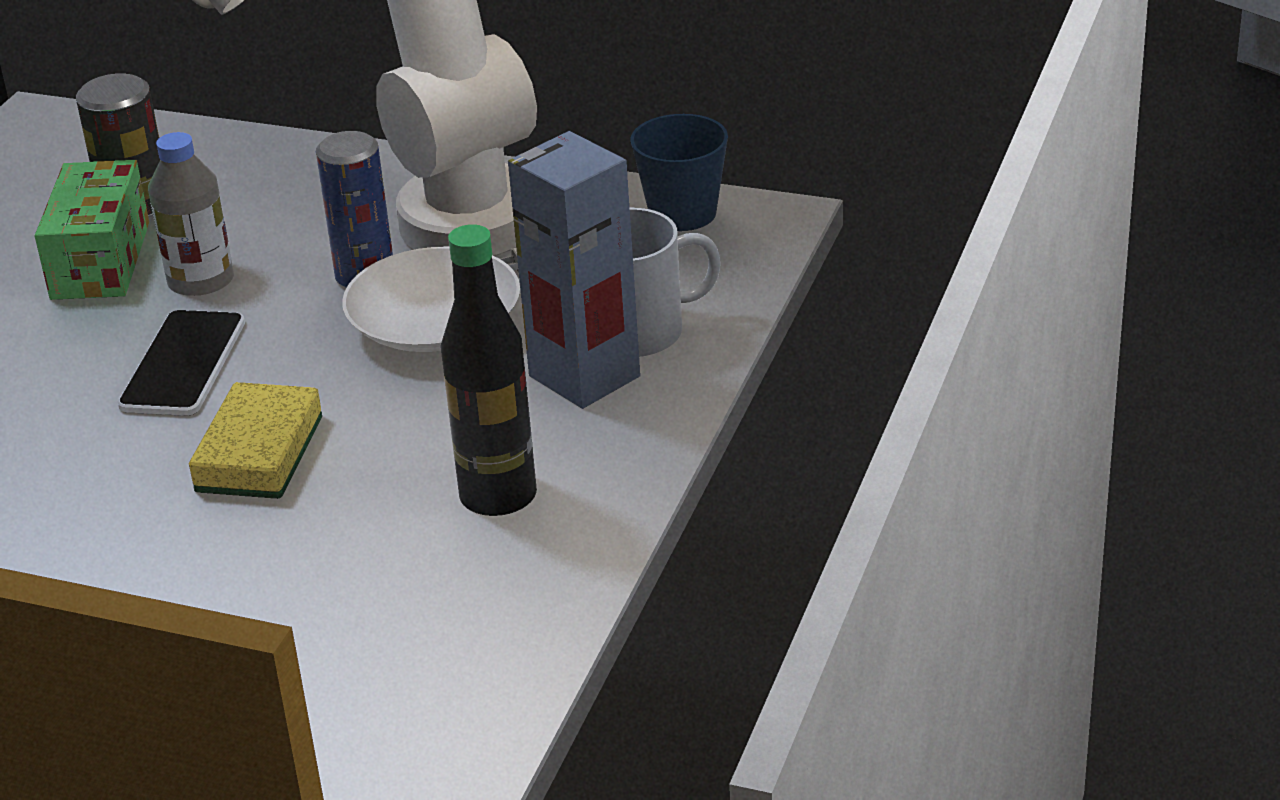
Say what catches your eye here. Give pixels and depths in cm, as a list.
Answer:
- box (575, 267): 180.7 cm
- can (353, 202): 198.7 cm

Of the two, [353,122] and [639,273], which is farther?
[353,122]

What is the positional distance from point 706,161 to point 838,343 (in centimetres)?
114.1

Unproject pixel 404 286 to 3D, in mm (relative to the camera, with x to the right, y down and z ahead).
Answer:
(-204, -98, 2026)

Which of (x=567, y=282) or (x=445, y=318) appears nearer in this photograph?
(x=567, y=282)

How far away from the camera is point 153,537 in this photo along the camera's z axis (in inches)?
70.00

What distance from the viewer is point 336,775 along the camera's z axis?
156.0 centimetres

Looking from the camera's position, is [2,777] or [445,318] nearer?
[2,777]

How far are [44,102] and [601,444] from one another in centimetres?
83.9

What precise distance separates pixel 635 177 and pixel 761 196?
12.4 cm

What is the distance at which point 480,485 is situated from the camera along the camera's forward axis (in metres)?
1.762

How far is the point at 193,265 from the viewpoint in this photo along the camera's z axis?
6.673 feet

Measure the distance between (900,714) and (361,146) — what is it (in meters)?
0.843

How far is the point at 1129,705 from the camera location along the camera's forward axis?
101.02 inches

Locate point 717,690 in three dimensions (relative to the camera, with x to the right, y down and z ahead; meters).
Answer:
(0.087, 0.325, 2.620)

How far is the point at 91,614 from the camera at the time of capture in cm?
114.6

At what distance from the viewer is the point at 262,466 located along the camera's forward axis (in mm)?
1795

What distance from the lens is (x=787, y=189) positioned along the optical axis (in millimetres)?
3497
